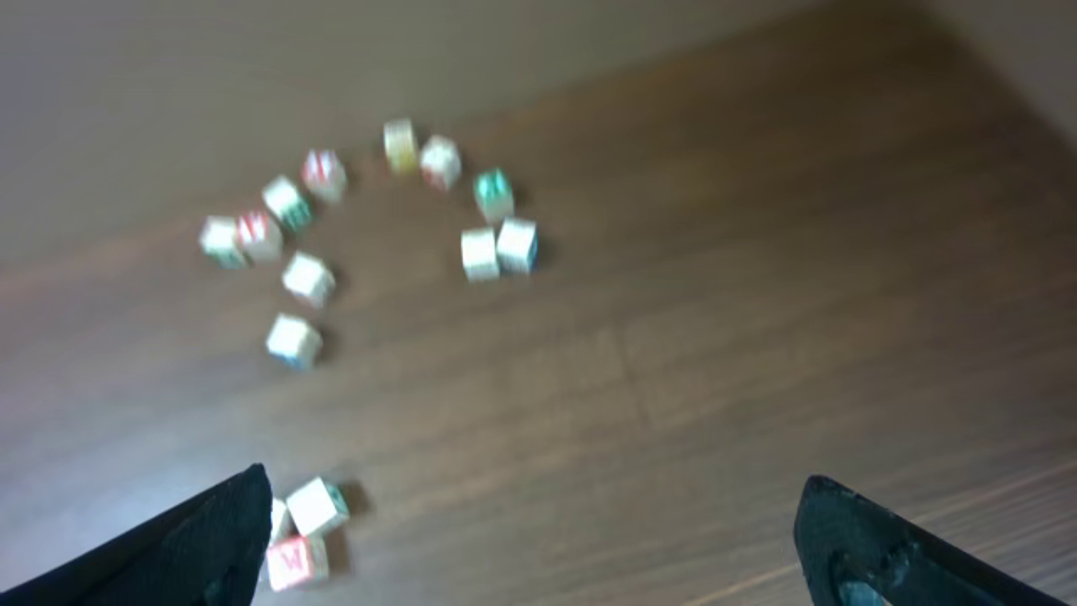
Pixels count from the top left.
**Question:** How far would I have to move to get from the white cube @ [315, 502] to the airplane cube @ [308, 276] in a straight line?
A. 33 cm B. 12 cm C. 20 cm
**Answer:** C

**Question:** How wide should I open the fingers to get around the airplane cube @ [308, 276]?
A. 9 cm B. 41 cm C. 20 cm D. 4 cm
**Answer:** D

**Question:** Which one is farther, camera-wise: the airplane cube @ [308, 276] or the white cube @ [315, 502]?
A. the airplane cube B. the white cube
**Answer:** A

